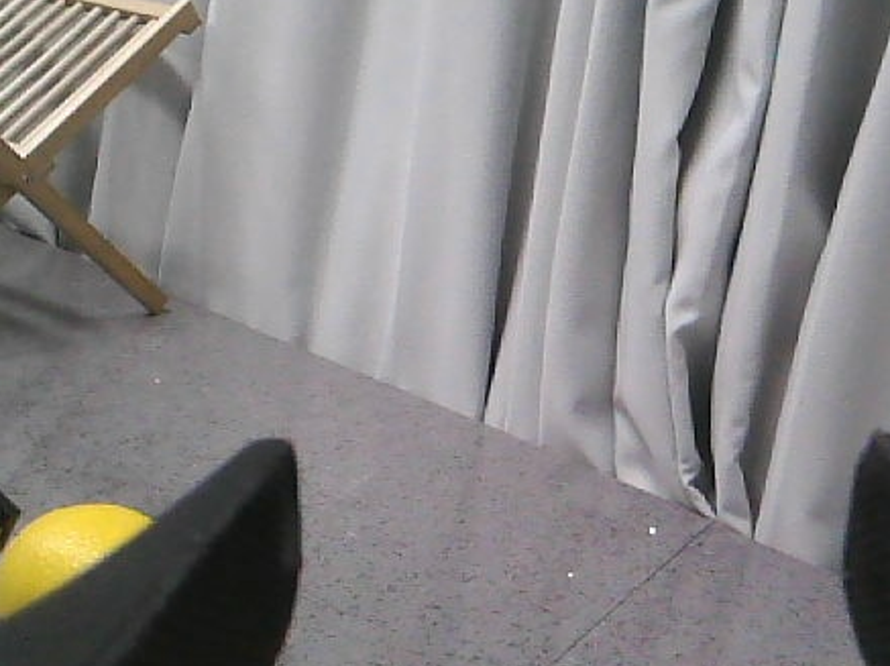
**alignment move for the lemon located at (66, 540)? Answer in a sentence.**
That's 209 mm left and 188 mm down.

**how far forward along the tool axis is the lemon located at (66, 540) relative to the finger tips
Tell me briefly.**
241 mm ahead.

